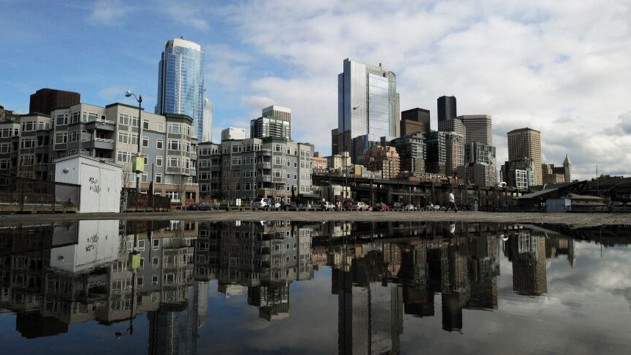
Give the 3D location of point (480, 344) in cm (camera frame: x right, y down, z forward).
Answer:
(152, 154, 378)

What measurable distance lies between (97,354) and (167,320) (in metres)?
1.07

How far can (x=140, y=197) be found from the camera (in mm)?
46138

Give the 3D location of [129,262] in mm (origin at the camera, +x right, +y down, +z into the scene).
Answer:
(-3914, 1785, 8490)

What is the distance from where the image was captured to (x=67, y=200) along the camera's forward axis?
105ft

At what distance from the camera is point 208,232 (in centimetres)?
1688

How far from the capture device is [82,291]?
572 cm

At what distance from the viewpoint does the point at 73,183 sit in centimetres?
3225

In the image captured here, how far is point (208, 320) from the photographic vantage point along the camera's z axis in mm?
4579

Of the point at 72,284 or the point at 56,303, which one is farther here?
the point at 72,284

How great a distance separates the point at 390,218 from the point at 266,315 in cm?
3274

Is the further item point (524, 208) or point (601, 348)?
point (524, 208)

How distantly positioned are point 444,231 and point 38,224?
66.1ft

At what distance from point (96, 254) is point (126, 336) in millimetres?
6387

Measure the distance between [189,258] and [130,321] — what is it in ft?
16.3

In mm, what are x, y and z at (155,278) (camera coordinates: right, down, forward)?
(-2690, 1701, 6808)

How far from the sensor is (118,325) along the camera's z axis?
4.27 meters

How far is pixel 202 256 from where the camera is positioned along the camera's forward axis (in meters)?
9.81

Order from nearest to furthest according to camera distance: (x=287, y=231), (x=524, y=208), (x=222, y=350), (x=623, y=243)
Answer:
(x=222, y=350)
(x=623, y=243)
(x=287, y=231)
(x=524, y=208)

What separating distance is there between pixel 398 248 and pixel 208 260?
5674 millimetres

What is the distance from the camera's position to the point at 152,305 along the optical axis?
16.6ft

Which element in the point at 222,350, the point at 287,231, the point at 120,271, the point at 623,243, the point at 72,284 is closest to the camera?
the point at 222,350

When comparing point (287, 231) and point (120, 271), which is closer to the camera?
point (120, 271)
